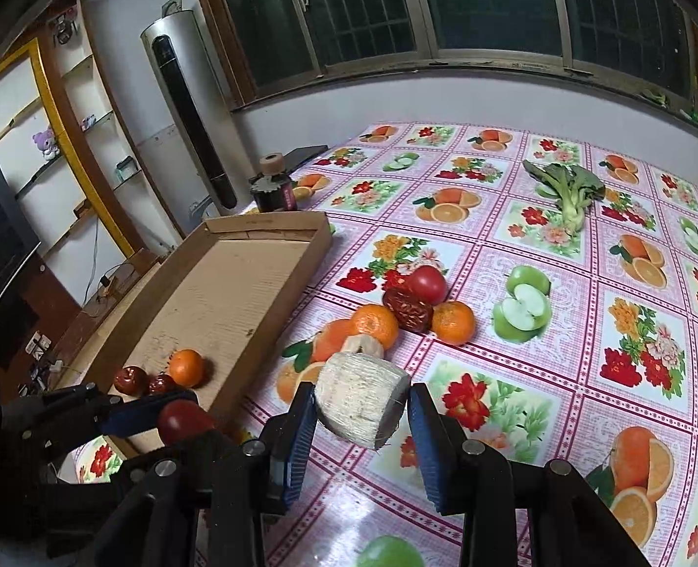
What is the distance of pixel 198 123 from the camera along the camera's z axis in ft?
4.908

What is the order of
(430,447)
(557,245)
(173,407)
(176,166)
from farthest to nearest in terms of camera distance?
(176,166)
(557,245)
(173,407)
(430,447)

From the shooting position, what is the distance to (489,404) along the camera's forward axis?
6.77 inches

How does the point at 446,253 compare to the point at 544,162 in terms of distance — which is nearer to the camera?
the point at 446,253

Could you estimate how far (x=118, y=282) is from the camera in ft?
5.021

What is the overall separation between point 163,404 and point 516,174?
48.6 centimetres

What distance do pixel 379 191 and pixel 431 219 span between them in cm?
11.3

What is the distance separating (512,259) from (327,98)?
1.549 metres

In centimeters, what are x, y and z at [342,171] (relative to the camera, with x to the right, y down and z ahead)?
(-1.2, -19.8, 50.8)

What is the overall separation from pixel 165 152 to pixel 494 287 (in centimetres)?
227.6

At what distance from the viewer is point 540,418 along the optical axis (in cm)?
15.3

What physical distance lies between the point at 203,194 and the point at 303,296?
2170 millimetres

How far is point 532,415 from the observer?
0.156m

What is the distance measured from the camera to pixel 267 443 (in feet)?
0.260

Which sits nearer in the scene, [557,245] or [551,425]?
[551,425]

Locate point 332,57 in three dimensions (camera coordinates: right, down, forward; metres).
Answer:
(-0.104, -1.295, 1.371)

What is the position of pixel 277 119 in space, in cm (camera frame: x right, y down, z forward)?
(-45.7, -105.9, 170.2)

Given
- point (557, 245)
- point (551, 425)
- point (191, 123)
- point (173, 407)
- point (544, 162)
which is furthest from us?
point (191, 123)

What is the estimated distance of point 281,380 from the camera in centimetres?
22.8

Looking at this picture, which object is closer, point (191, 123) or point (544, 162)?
point (544, 162)

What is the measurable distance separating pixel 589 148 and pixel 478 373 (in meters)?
0.502

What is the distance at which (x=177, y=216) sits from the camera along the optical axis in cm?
192.3

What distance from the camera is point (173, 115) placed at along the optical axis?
4.768ft
